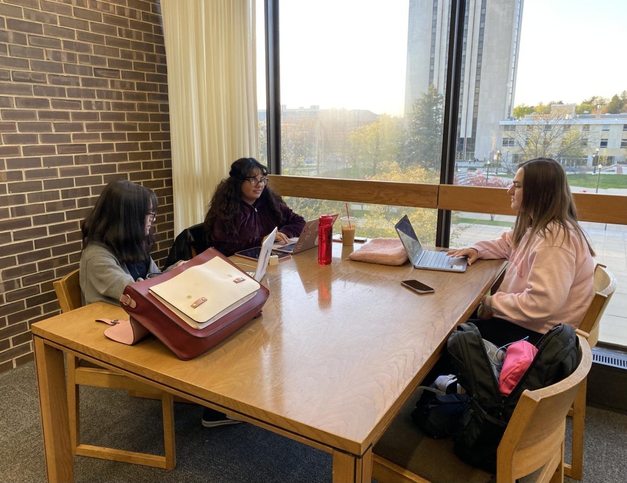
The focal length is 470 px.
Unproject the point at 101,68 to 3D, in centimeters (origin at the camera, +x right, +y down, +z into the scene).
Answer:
(-126, -103, 282)

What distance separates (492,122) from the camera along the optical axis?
2.67 m

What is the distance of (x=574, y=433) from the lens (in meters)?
1.76

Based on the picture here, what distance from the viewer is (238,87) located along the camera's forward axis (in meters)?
3.23

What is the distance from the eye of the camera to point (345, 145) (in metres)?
3.24

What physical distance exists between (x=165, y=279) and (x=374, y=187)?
1.87m

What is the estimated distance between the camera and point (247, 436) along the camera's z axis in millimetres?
1984

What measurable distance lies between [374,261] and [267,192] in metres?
0.96

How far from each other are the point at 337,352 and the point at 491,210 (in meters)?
1.67

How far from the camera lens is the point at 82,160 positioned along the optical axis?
2.77m

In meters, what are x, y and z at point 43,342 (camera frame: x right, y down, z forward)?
(-0.79, 0.29, 1.38)

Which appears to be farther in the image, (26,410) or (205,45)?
(205,45)

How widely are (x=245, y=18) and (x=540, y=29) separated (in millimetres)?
1813

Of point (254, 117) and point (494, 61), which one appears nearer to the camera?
point (494, 61)

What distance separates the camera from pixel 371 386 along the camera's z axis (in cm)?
106

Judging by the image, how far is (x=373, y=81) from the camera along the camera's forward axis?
10.1 ft

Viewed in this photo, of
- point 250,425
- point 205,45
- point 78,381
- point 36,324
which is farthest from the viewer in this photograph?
point 205,45

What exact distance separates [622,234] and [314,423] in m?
2.24

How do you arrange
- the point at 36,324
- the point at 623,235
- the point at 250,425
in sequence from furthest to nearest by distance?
the point at 623,235 > the point at 250,425 > the point at 36,324

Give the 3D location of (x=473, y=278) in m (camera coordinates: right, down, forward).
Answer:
(0.63, 0.15, 1.88)

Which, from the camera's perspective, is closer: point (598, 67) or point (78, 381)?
point (78, 381)

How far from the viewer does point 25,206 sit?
251 centimetres

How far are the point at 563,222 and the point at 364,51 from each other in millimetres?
1888
